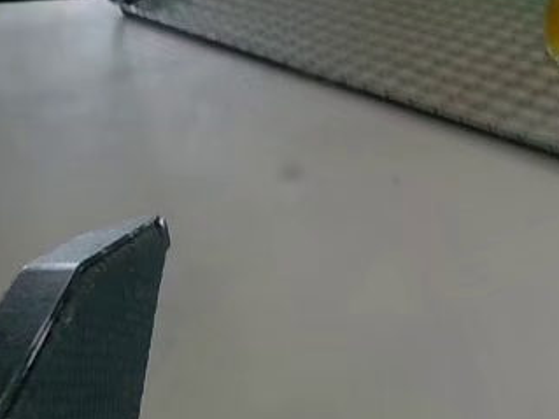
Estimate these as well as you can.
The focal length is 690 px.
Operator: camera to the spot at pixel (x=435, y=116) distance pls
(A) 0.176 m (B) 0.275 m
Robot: (B) 0.275 m
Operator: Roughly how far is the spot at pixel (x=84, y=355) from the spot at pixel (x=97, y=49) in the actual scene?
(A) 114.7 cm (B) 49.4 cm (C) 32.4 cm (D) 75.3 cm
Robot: (C) 32.4 cm
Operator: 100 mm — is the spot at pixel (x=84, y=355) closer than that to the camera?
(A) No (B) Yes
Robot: (B) Yes
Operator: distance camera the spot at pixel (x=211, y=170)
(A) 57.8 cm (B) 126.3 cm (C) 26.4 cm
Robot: (C) 26.4 cm
